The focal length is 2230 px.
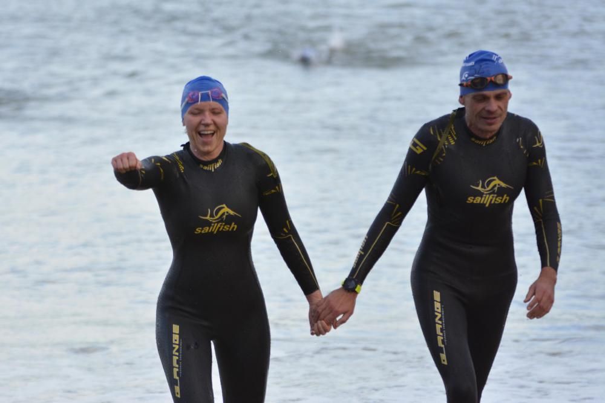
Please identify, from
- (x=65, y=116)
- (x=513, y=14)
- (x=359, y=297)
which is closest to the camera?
(x=359, y=297)

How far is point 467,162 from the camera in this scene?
10867mm

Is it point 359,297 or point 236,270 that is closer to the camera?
point 236,270

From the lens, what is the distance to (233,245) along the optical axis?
407 inches

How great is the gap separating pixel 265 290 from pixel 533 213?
30.9ft

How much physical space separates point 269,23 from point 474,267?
52767 millimetres

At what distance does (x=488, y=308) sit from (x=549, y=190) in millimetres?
662

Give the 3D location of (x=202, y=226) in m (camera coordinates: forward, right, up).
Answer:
(10.12, -0.45, -0.12)

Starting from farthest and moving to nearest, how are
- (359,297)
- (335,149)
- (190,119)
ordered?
(335,149), (359,297), (190,119)

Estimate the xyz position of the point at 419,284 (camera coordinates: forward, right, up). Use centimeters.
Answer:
(1102, 58, -41)

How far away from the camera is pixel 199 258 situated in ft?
33.6

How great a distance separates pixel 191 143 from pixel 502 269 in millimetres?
1815

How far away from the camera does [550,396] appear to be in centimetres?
1487

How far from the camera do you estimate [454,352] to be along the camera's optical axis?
34.0ft

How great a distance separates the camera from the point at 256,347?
1030 centimetres

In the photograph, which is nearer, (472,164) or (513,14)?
(472,164)

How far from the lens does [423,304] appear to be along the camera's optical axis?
10820 mm

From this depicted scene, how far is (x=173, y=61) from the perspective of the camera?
53.9m

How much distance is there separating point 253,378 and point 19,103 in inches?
1363

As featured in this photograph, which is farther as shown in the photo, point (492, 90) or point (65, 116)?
point (65, 116)

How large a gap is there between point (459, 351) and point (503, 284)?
827 mm

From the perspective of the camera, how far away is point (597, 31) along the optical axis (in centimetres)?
5984

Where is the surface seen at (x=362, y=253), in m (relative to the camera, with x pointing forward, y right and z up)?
(11.02, 0.29, -0.26)
